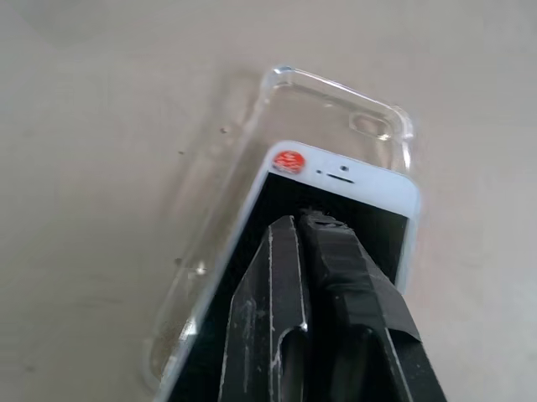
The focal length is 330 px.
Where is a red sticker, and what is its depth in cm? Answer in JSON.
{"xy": [288, 161], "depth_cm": 10.9}
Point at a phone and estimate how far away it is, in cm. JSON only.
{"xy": [300, 176], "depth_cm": 10.5}
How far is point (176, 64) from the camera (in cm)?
12.5
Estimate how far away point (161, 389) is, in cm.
8.4
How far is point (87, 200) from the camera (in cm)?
10.5
